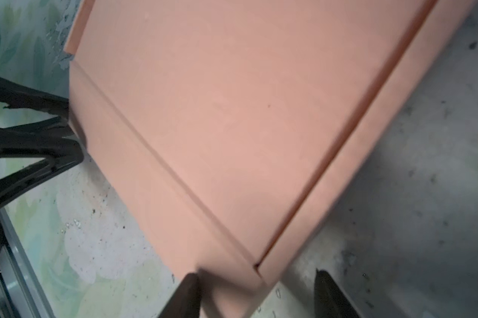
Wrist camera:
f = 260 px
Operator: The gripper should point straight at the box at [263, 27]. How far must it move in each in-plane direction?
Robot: 0.5 cm right, 8.1 cm up
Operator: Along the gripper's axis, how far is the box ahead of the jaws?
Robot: Roughly 2.4 cm
